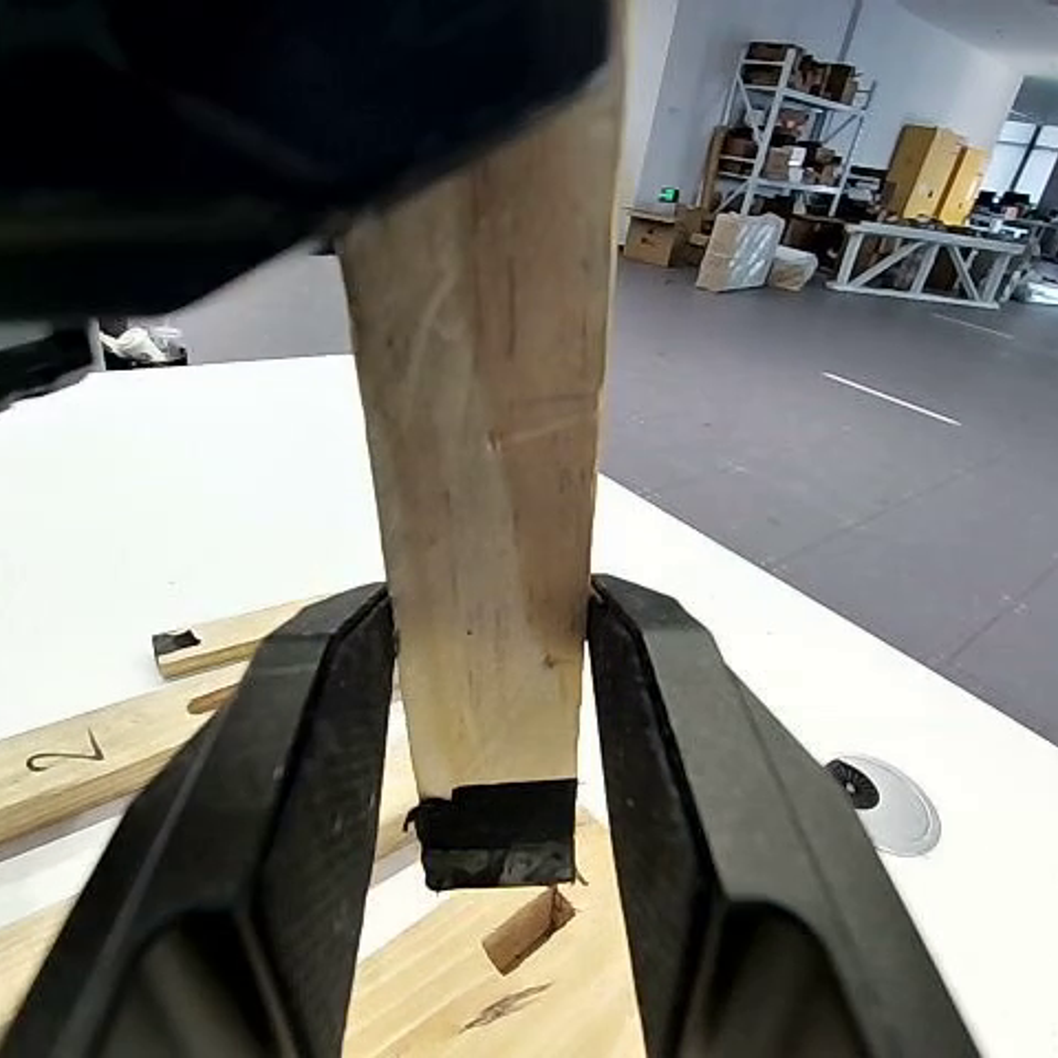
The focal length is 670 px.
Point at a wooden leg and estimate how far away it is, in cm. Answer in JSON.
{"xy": [481, 281], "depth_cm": 7.9}
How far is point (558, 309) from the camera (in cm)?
8.0
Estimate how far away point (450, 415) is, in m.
0.086
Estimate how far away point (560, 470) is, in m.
0.089
